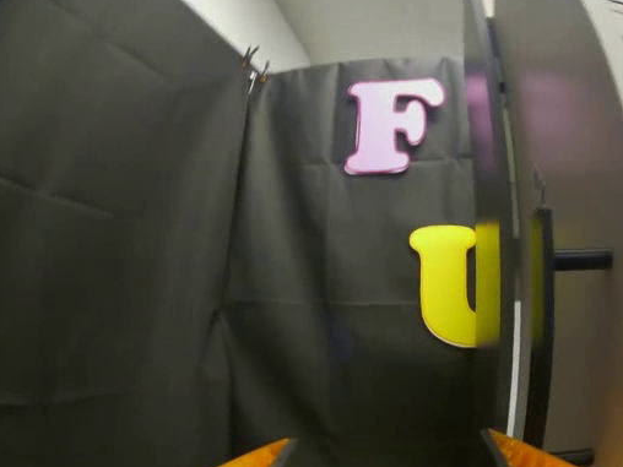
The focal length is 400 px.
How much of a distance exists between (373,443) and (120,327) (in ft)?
2.58

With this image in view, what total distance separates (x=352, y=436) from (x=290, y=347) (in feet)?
1.19

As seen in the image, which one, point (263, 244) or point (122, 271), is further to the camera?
point (263, 244)

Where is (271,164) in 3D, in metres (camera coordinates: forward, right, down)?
(1.202, -0.129, -0.241)

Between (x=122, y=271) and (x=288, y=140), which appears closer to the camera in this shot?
(x=122, y=271)

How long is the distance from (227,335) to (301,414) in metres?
0.36

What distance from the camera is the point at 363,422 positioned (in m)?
1.01

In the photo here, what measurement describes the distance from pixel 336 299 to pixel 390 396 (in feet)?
1.16

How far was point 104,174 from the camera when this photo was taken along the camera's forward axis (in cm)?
81.7

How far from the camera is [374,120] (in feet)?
3.82

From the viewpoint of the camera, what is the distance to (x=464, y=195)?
1029mm

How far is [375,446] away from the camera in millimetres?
985

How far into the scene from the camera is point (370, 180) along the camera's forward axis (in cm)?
112.4

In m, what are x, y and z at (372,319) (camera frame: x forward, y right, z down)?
(1.054, 0.164, 0.272)

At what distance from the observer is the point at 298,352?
3.606 ft

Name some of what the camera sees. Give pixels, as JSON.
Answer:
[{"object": "dark vertical handle", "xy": [540, 322]}]

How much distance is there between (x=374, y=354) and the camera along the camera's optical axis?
3.398ft
